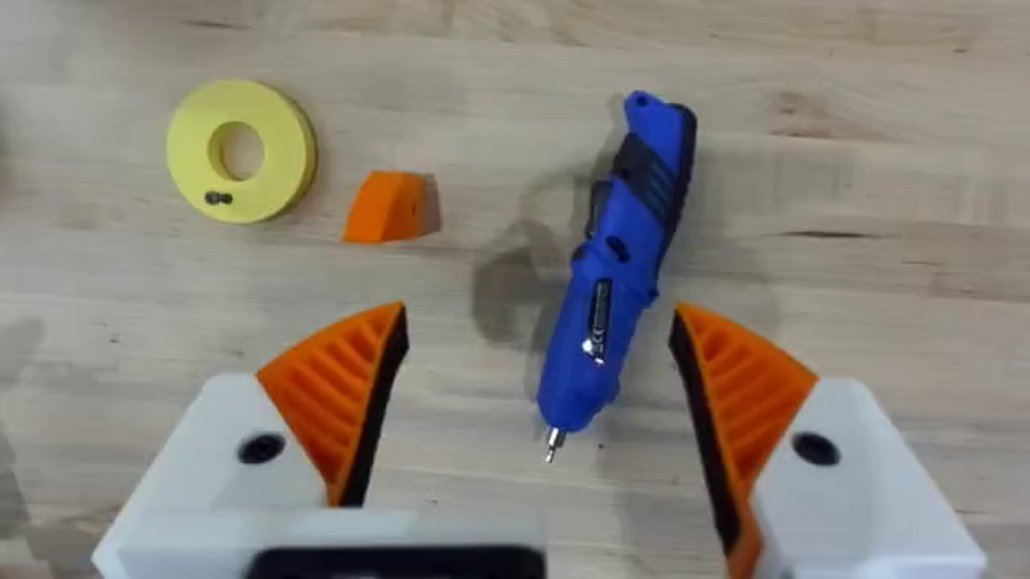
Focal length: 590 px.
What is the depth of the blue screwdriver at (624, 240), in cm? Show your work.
True size ≈ 19.9 cm
Endpoints: (569, 431), (664, 104)
Size in pixels = √((664 − 569)² + (431 − 104)²) = 341 px
Distance = focal length × true size ÷ size in pixels = 590 × 19.9 ÷ 341 = 34.4 cm
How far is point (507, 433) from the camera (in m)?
0.396
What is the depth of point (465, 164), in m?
0.377
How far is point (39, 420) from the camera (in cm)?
41.3
